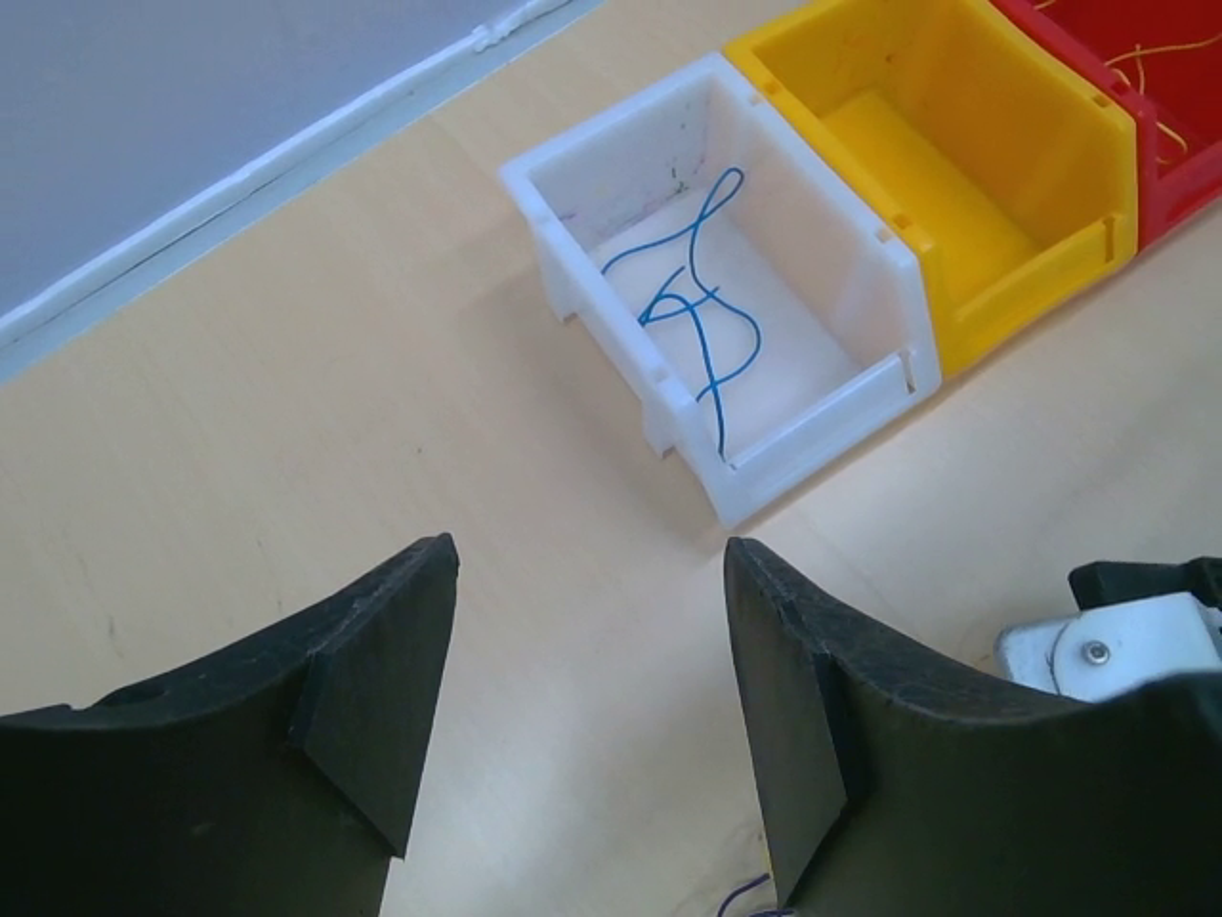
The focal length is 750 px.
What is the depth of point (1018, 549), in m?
0.330
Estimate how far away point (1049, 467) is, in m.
0.342
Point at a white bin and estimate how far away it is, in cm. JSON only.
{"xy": [795, 253], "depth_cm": 35.1}
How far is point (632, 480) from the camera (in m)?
0.349
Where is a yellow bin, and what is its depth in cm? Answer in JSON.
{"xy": [999, 163], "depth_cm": 37.0}
